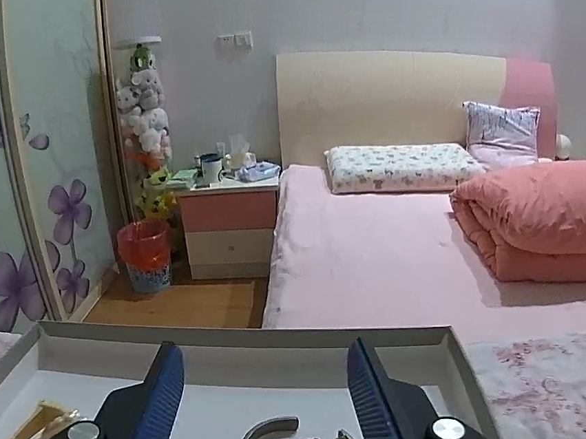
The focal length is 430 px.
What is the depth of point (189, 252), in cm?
197.0
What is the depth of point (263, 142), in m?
2.076
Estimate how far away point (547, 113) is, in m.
1.777
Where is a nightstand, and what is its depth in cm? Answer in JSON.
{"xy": [231, 216], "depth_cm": 187.4}
